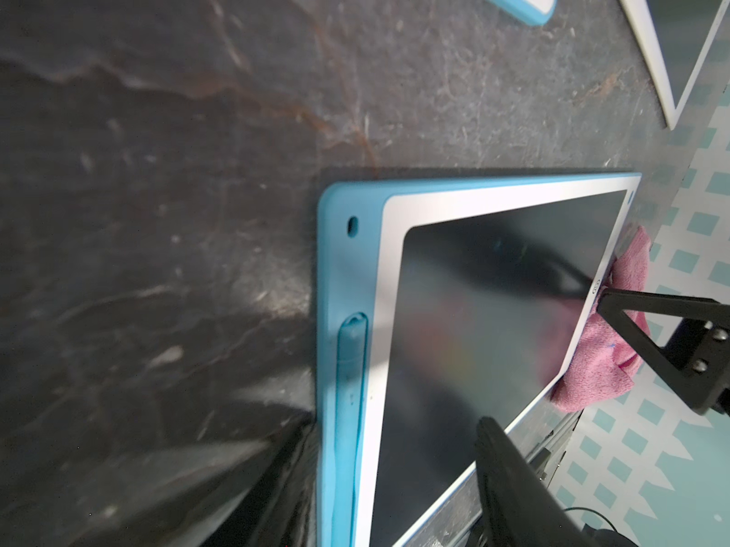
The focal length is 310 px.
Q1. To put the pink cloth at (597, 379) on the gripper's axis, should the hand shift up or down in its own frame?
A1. Down

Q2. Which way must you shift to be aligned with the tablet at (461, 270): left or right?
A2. Right

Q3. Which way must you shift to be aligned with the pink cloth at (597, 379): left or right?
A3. Right

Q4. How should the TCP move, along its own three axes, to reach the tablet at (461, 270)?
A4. Right 25 mm, up 36 mm, forward 38 mm

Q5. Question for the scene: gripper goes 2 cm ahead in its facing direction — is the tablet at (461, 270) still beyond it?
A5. Yes

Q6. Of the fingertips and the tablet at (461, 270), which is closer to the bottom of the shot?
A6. The fingertips

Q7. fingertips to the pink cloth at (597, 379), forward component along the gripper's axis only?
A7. Approximately 161 mm

